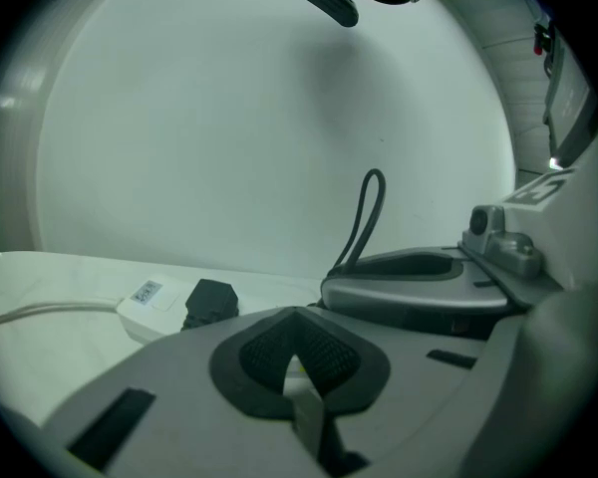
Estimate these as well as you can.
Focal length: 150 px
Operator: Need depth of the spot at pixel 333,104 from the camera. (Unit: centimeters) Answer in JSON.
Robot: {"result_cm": 15.1}
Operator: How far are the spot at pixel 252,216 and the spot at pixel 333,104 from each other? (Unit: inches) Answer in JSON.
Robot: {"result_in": 7.2}
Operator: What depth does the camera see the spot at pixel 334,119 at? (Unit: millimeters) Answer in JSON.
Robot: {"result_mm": 158}
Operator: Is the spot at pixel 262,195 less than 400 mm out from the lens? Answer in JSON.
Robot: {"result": true}
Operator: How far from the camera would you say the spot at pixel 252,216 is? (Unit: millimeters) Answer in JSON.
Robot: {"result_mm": 192}
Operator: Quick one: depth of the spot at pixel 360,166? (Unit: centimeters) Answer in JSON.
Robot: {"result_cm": 18.9}
